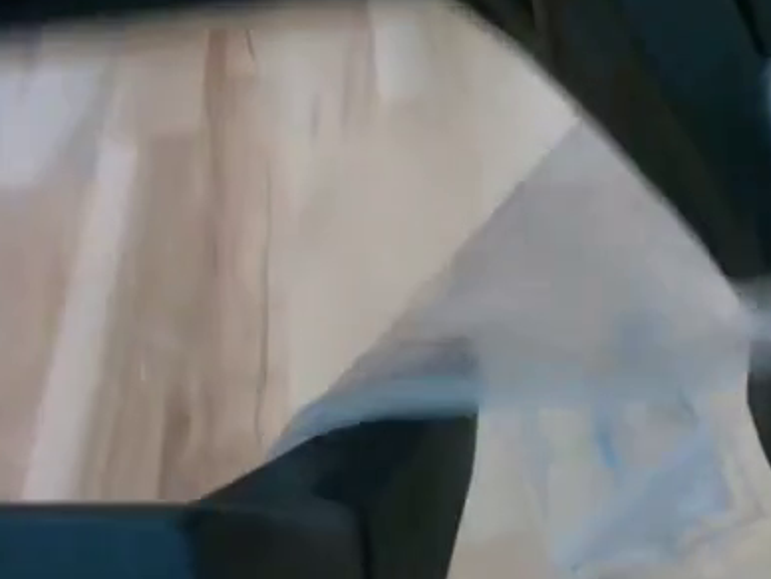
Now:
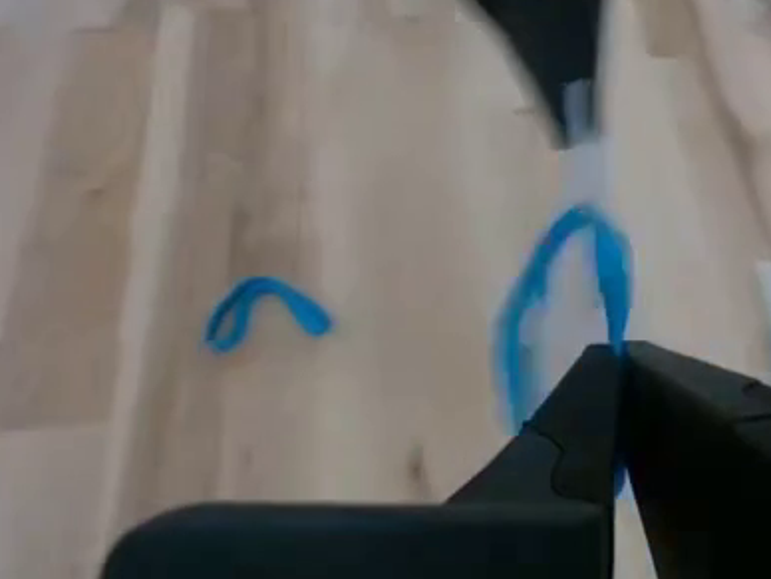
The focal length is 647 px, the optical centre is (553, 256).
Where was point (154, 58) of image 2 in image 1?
[83, 214]
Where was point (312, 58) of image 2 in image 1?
[282, 176]
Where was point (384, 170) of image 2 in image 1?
[378, 314]
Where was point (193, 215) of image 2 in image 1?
[113, 429]
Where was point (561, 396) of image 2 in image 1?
on the gripper
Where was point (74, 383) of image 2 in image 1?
out of view
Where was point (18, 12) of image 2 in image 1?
out of view
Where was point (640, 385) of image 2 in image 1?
on the gripper
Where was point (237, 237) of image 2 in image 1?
[171, 454]
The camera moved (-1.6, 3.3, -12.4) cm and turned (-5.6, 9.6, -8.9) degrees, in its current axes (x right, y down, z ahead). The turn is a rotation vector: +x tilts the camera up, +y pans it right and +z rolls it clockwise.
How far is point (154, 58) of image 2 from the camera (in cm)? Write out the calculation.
In image 1: (83, 214)
Lens distortion: small
With the camera's turn undone = (83, 214) rotated by (5.6, -9.6, 8.9) degrees = (-98, 43)
Parallax in x = -98 - 154 = -252 px
Pixels from centre = -98 - 553 = -651 px
Depth = (focal length · move right - pixels from centre · move ahead) / parallax = (647 · (-1.6) - (-651) · (-12.4)) / (-252) = (-1035.2 - 8072.4) / (-252) = -9107.6 / (-252) = 36.1 cm
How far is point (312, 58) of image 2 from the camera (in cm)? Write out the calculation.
In image 1: (282, 176)
Lens distortion: small
With the camera's turn undone = (282, 176) rotated by (5.6, -9.6, 8.9) degrees = (160, 46)
Parallax in x = 160 - 312 = -152 px
Pixels from centre = 160 - 553 = -393 px
Depth = (focal length · move right - pixels from centre · move ahead) / parallax = (647 · (-1.6) - (-393) · (-12.4)) / (-152) = (-1035.2 - 4873.2) / (-152) = -5908.4 / (-152) = 38.9 cm
